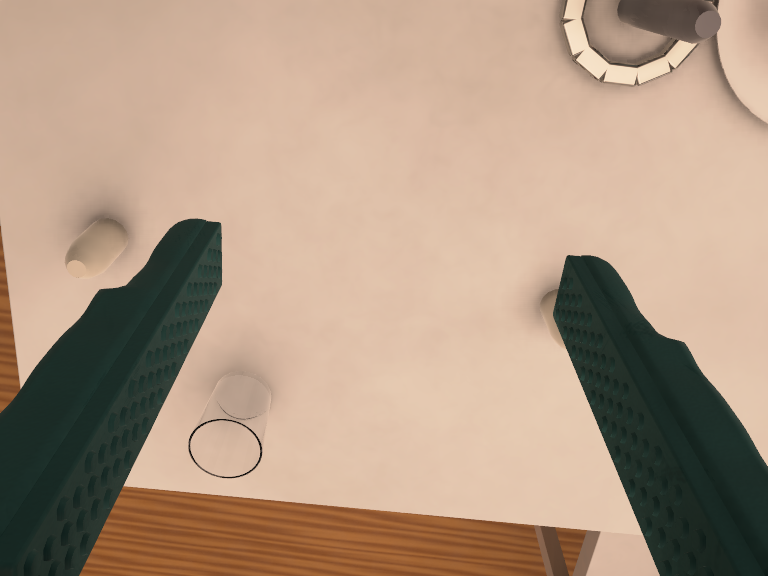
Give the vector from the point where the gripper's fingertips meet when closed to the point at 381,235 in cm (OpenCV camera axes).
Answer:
(-0.4, -4.4, 48.0)

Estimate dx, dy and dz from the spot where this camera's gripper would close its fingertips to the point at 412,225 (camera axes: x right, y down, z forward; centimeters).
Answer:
(2.4, -5.3, 47.6)

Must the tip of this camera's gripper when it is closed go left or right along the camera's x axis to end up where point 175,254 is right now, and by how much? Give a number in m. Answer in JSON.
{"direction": "left", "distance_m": 0.045}

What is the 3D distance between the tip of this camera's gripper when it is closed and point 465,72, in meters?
0.458

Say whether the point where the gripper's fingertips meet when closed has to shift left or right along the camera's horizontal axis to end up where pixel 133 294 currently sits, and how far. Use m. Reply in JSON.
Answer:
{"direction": "left", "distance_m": 0.047}

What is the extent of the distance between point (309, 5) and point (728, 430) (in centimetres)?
53.2

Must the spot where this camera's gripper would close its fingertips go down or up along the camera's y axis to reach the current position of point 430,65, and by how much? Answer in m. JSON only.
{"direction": "up", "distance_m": 0.181}

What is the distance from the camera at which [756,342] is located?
2.282ft

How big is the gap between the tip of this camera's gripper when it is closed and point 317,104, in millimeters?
459

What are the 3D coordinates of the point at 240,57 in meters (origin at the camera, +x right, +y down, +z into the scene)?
(-0.119, -0.192, 0.581)

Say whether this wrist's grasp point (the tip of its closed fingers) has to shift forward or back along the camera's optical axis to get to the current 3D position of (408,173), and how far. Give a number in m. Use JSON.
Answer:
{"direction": "forward", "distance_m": 0.455}

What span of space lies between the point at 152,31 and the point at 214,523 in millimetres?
1483

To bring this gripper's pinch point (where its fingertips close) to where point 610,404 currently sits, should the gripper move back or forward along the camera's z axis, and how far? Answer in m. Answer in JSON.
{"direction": "back", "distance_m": 0.041}

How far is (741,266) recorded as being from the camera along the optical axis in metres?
0.660

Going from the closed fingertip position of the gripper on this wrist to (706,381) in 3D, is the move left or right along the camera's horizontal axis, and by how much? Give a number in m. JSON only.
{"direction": "right", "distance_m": 0.053}

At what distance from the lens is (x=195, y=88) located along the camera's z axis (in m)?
0.592

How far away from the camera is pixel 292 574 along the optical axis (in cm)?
186.5

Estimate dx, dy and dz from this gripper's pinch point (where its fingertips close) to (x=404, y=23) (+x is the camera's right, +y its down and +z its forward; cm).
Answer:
(1.5, -21.1, 40.1)

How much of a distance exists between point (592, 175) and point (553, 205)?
0.042 m

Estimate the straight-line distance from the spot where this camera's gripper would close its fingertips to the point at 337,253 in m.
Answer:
0.491
